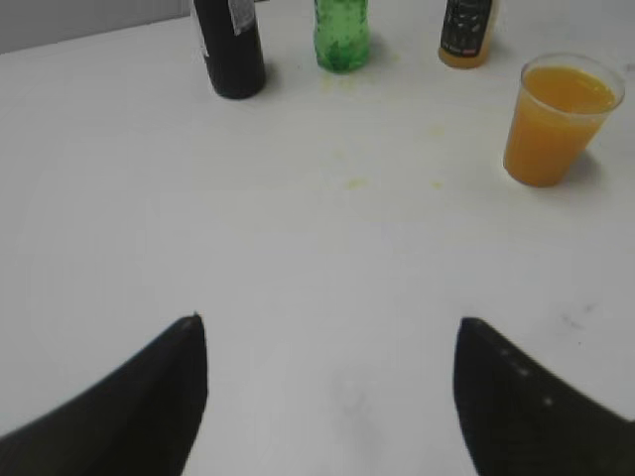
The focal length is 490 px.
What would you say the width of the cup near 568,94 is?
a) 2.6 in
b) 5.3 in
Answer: a
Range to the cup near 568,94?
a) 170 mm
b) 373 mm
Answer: b
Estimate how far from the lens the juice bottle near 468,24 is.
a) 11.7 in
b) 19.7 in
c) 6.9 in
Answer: b
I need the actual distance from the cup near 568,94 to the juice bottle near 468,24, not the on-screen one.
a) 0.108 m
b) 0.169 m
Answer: b
